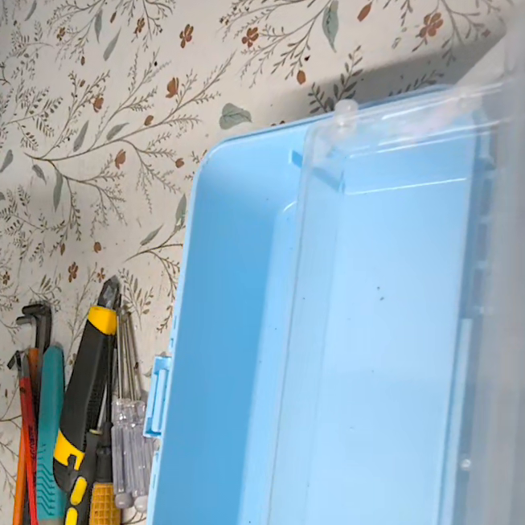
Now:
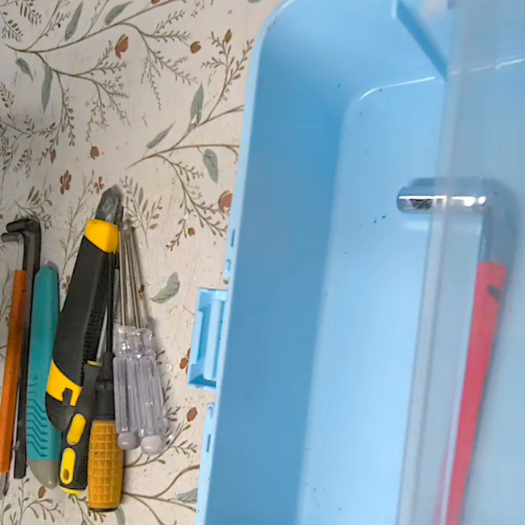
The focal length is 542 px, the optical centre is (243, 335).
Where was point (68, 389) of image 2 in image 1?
[73, 455]
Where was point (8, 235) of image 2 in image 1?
[23, 317]
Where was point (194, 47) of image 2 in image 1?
[178, 162]
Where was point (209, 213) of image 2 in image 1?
hidden
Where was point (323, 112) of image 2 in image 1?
[275, 225]
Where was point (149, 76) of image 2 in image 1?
[143, 185]
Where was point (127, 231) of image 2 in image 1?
[124, 316]
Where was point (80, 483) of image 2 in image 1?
out of view
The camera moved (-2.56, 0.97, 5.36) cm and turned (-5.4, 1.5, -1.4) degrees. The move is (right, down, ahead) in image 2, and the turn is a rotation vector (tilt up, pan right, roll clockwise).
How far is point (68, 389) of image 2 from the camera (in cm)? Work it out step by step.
In image 1: (73, 455)
Lens distortion: small, but non-square pixels can throw off triangulation
Estimated depth ≈ 38.1 cm
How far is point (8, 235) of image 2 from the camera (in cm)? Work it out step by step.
In image 1: (23, 317)
Lens distortion: small, but non-square pixels can throw off triangulation
Estimated depth ≈ 46.9 cm
